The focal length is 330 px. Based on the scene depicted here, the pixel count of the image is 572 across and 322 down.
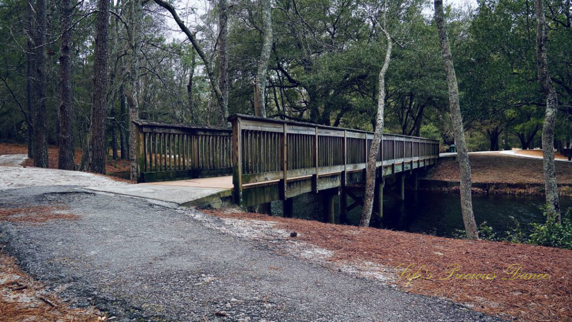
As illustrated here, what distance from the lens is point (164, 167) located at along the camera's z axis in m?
7.84

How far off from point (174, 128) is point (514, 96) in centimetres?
1876

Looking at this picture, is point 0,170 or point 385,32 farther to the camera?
point 385,32

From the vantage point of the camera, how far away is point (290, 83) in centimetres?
2273

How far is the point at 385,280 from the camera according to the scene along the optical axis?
2852mm

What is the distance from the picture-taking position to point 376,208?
14.6 meters

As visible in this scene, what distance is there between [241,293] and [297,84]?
20694 mm

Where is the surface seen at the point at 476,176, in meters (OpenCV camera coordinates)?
(12.79, 1.07, 21.80)

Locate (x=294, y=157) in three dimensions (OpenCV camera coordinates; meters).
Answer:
(0.18, -0.07, 7.28)

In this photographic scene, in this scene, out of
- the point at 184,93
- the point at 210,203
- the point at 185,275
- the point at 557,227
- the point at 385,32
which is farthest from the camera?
the point at 184,93

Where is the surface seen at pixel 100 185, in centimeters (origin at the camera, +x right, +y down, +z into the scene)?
(-392, 53, 687)

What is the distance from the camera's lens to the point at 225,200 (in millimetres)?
5789

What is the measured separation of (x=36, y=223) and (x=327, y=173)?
6335mm

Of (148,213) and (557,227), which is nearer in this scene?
(148,213)

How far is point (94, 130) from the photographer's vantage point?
11734 millimetres

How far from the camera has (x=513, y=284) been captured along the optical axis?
288 cm

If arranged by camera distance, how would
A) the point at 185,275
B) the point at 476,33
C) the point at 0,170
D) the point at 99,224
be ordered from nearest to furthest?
1. the point at 185,275
2. the point at 99,224
3. the point at 0,170
4. the point at 476,33

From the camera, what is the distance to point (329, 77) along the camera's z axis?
1791cm

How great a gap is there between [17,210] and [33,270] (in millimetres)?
2562

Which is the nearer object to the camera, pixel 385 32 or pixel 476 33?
pixel 385 32

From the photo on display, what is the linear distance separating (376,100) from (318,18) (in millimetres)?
6267

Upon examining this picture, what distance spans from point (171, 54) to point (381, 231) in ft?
54.8

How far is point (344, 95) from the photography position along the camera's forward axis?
64.6ft
